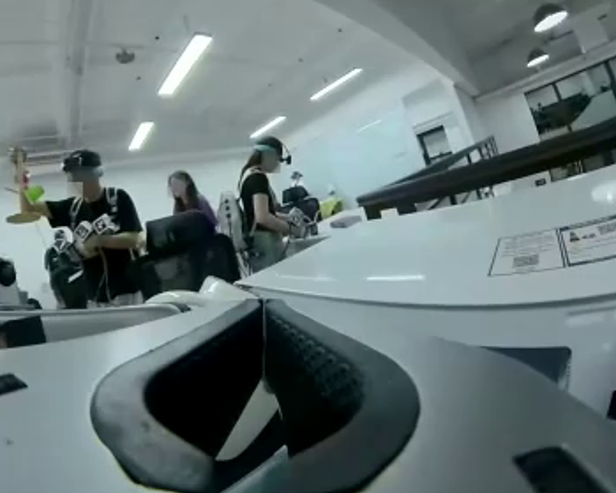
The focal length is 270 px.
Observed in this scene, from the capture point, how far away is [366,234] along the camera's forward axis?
399mm

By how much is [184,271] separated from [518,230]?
121.6cm

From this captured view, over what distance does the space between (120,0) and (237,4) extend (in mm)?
1399

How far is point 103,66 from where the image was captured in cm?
240.6

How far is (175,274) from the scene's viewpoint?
1.134 m

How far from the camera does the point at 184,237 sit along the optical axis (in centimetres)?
118.2

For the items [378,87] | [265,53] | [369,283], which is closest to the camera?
[369,283]

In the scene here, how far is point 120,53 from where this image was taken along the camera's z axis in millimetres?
1662

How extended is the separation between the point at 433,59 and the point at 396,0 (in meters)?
1.166

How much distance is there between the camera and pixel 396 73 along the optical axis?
14.599 ft

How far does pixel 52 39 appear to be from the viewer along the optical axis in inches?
56.85

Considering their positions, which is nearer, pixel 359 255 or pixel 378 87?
pixel 359 255

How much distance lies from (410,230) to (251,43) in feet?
13.872

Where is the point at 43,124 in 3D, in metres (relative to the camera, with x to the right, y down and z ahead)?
(-4.486, -1.745, 2.881)

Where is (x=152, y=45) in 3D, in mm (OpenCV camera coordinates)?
(-2042, -2550, 2447)

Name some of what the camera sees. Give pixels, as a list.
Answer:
- microwave (593,281)

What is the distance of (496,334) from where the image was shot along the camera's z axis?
0.132 meters

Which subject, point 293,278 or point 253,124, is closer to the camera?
point 293,278
